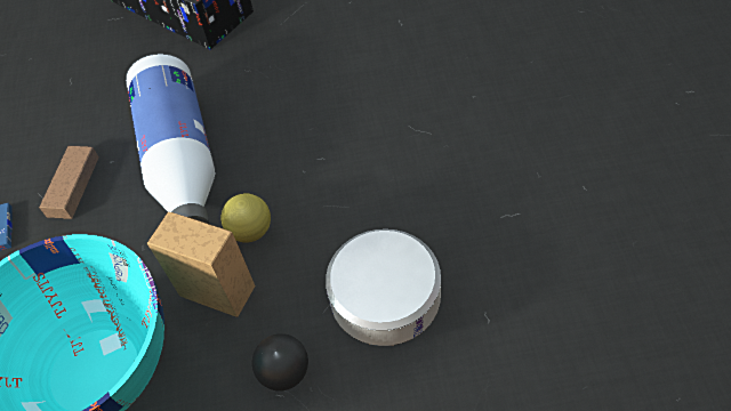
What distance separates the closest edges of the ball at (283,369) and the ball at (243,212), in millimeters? 91
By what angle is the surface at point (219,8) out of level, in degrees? 90
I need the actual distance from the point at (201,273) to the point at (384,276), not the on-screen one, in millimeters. 131
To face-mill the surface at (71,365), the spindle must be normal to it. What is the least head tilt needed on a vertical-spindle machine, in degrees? 0
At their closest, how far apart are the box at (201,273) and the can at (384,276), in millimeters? 62
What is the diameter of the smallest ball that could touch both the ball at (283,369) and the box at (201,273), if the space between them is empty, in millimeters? 41
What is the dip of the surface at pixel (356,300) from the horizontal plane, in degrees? 0
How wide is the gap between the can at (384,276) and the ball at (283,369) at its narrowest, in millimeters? 33
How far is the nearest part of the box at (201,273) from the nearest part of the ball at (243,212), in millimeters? 25
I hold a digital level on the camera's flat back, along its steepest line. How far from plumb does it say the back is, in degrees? 55
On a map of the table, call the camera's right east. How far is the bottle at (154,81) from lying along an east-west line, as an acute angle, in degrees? 72
